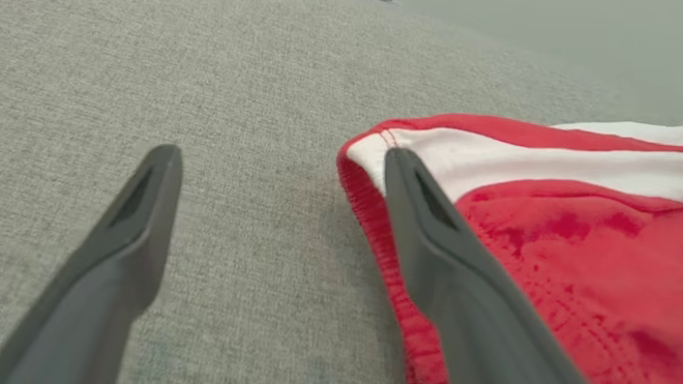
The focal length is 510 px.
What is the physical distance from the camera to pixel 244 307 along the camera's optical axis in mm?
162

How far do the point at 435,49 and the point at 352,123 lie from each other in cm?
12.1

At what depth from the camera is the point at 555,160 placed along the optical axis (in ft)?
0.703

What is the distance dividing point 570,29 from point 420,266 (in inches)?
28.37

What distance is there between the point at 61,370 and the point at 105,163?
130mm

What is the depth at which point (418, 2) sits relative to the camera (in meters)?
0.680

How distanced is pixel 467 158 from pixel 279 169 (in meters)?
0.071

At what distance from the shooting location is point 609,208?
218 mm

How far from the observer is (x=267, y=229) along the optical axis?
18.3 centimetres

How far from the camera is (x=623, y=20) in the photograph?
27.29 inches

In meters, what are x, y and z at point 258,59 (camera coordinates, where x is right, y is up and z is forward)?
(-0.041, 0.067, 0.246)

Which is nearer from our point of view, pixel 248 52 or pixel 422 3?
pixel 248 52

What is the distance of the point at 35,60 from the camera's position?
0.634ft

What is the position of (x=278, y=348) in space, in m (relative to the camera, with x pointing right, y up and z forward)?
(-0.019, -0.047, 0.158)

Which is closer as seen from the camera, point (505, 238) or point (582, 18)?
point (505, 238)

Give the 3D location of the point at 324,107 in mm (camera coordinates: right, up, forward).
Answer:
(-8, 41, 239)

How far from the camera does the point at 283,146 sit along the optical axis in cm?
21.2

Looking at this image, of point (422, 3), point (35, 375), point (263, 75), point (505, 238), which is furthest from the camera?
point (422, 3)

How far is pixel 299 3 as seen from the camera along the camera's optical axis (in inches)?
12.09

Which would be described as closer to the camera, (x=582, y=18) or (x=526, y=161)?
(x=526, y=161)

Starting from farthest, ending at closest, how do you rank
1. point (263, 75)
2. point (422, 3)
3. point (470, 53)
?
point (422, 3), point (470, 53), point (263, 75)

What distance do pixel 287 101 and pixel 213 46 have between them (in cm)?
5.0

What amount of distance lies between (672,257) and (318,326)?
0.506ft
